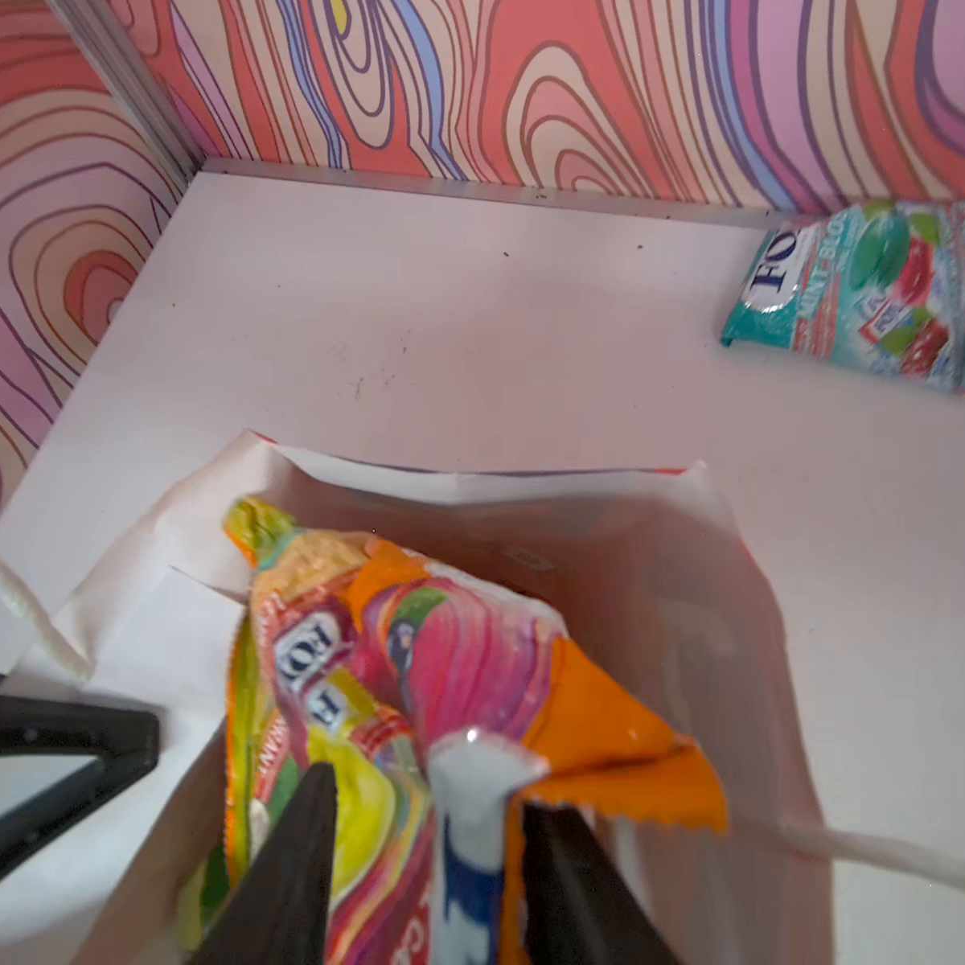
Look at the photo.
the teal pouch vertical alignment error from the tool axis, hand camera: Up 1.2 in.
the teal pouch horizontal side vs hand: Right.
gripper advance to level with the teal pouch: 12.1 in.
